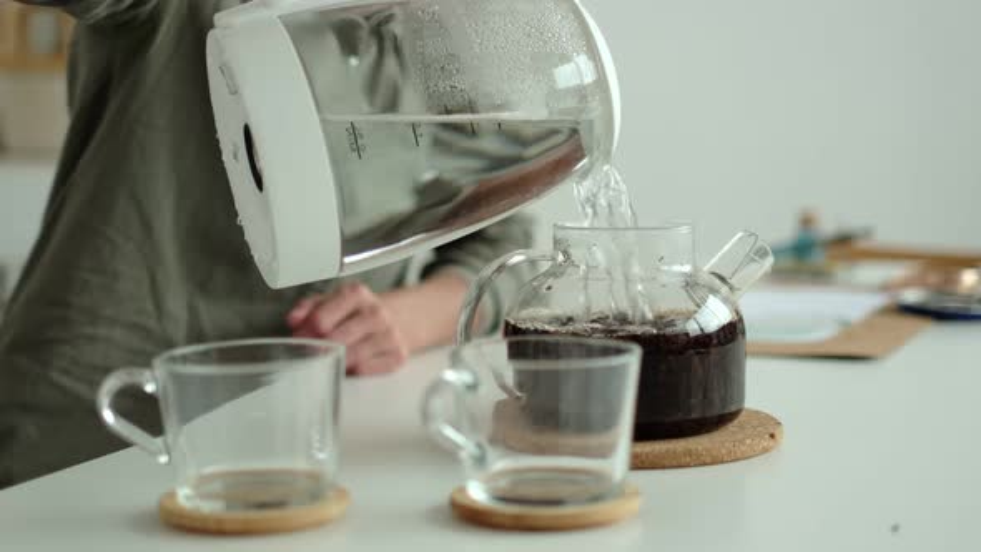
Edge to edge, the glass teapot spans 12.7 cm.
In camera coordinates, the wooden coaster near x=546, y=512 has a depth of 111.6 cm.
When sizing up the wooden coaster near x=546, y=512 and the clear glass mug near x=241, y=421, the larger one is the clear glass mug.
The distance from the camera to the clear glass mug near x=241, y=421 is 112.3 cm.
